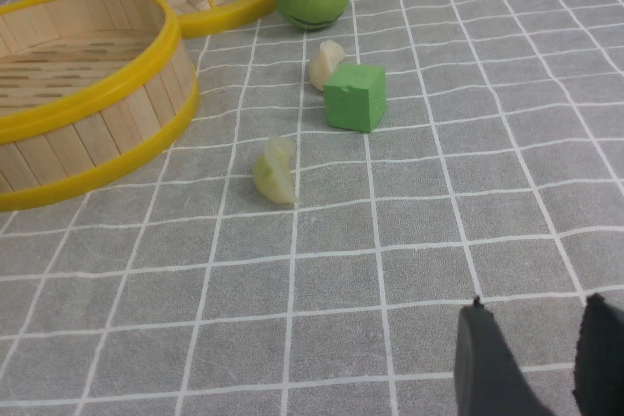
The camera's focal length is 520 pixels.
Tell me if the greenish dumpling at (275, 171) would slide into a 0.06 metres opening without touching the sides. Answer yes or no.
Yes
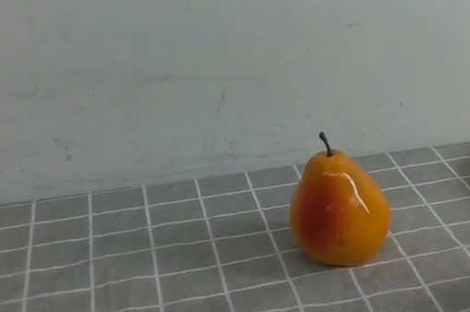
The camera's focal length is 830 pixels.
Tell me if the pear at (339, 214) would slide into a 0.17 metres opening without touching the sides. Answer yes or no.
Yes
